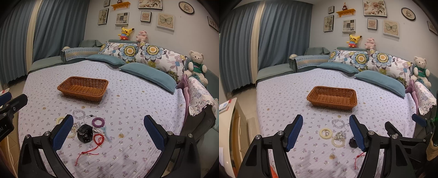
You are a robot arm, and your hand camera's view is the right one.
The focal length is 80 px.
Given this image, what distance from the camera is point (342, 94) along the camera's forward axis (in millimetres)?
591

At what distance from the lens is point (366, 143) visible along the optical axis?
0.064 metres

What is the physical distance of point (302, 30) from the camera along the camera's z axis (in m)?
1.934

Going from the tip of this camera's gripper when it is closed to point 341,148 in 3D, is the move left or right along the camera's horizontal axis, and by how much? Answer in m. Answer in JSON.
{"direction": "right", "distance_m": 0.055}

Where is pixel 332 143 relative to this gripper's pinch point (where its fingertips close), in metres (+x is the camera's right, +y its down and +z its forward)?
(0.022, 0.158, 0.154)

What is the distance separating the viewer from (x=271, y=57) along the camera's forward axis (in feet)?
5.808

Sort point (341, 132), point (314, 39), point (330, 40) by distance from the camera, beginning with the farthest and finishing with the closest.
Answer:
point (314, 39), point (330, 40), point (341, 132)

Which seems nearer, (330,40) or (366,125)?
(366,125)

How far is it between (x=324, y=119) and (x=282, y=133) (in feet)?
1.144

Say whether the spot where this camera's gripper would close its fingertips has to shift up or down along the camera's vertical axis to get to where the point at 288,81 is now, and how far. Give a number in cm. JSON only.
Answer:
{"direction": "up", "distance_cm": 16.9}

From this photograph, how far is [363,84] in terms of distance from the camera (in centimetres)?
84.4

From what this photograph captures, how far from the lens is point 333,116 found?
43.7 cm

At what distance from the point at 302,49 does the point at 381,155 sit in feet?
9.006

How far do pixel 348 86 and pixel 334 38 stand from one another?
55.76 inches

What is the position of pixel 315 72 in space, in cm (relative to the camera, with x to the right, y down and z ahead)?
(-16.2, -31.8, 120.2)

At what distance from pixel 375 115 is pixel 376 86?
19.23 inches

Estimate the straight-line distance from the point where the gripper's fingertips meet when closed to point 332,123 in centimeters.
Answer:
28.1

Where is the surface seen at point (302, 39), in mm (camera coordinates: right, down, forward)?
(-721, -1623, 2101)

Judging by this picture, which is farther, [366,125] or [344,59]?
[344,59]

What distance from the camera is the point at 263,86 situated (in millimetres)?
702

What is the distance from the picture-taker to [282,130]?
12.27 inches

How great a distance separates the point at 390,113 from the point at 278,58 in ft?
8.314

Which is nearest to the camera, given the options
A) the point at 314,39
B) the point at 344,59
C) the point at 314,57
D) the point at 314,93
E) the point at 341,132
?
the point at 341,132

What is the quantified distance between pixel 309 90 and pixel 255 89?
1906mm

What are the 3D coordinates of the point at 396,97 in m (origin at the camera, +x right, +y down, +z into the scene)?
(0.659, 0.035, 0.604)

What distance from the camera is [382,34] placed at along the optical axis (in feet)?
2.889

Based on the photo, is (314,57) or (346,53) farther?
(314,57)
